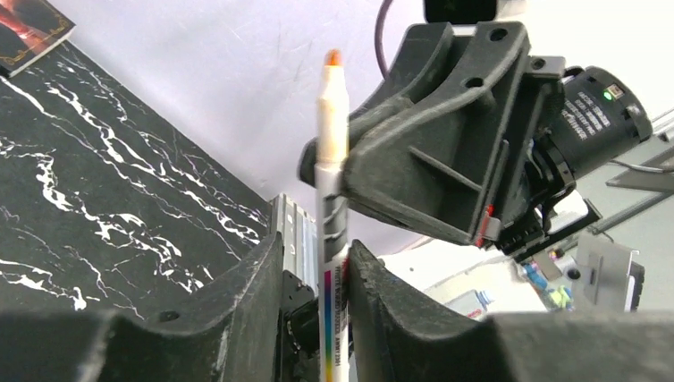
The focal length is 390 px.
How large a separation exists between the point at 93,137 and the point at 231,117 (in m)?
0.229

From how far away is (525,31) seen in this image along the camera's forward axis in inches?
6.73

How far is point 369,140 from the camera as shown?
123 mm

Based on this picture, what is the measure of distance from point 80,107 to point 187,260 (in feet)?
0.717

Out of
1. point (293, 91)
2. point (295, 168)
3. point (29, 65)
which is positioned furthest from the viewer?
point (295, 168)

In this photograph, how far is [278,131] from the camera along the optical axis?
64.3 cm

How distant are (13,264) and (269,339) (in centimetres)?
29.2

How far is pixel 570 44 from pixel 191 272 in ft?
2.099

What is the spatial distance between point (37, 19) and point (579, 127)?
565 mm

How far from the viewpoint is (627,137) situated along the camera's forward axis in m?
0.226

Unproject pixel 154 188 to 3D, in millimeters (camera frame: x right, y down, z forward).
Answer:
(-221, -3, 457)

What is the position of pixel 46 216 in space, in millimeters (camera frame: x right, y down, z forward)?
(-255, 22, 323)

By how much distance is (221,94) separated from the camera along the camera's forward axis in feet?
1.952

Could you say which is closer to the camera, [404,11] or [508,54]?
[508,54]

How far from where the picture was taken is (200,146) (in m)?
0.618

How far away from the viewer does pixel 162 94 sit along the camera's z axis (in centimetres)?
58.0

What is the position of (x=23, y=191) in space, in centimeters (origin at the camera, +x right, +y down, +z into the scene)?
(-27.3, 0.0, 31.9)

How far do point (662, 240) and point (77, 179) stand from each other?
3.009 meters

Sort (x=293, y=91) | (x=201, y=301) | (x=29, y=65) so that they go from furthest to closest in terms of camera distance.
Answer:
(x=293, y=91) > (x=29, y=65) > (x=201, y=301)

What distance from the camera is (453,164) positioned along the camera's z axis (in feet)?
0.573

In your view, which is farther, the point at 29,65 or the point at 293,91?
the point at 293,91

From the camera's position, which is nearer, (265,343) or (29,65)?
(265,343)

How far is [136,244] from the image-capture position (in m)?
0.386
